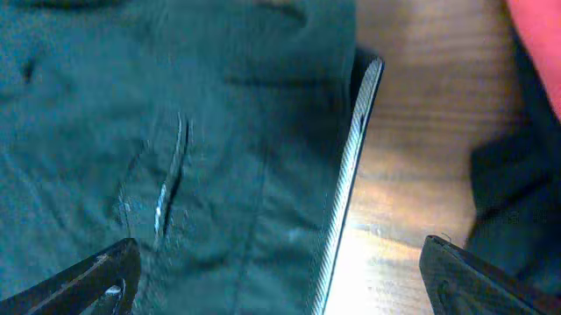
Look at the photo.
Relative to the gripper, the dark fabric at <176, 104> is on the left.
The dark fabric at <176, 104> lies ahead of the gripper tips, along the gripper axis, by 0.119 metres.
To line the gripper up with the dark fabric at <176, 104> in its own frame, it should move 0.070 metres left and 0.023 metres up.
